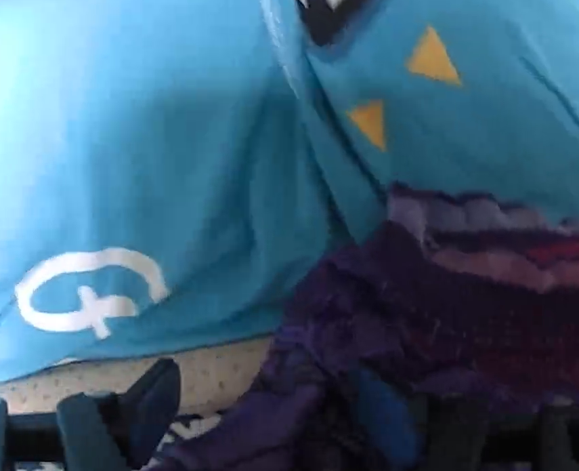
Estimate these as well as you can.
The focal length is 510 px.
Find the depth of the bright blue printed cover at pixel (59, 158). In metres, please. 0.184 metres.
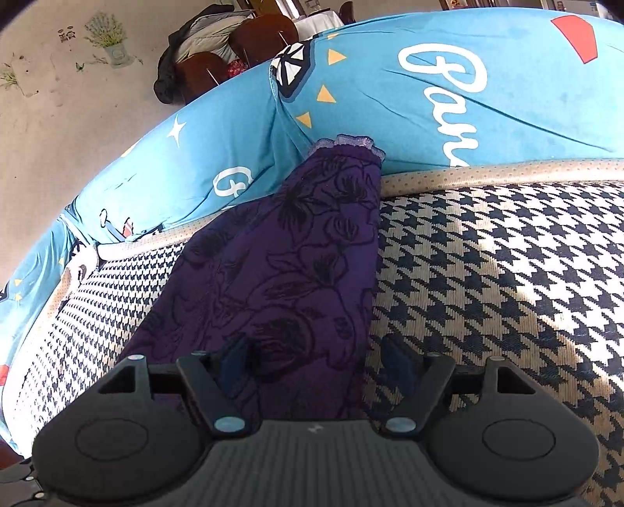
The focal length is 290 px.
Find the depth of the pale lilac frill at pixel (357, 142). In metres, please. 0.248 metres.
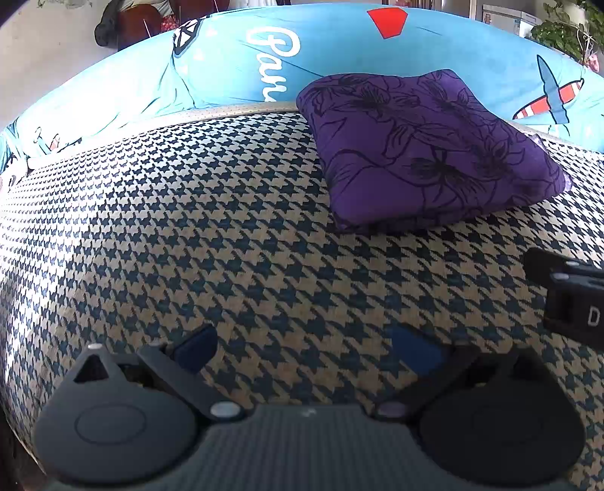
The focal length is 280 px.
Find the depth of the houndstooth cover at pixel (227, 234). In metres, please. 0.240 metres.
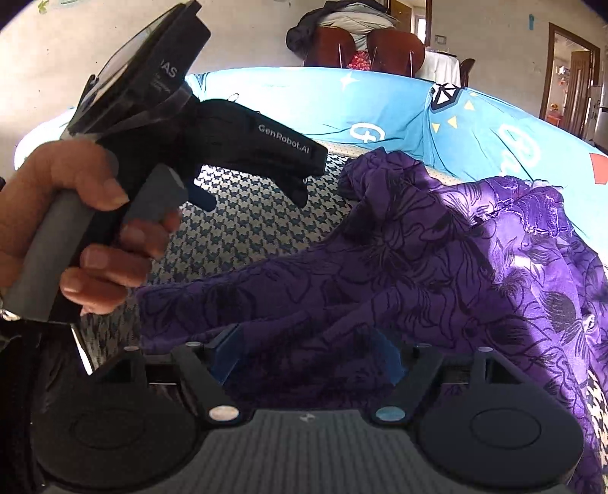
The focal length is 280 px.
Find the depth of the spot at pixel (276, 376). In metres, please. 0.174 metres.
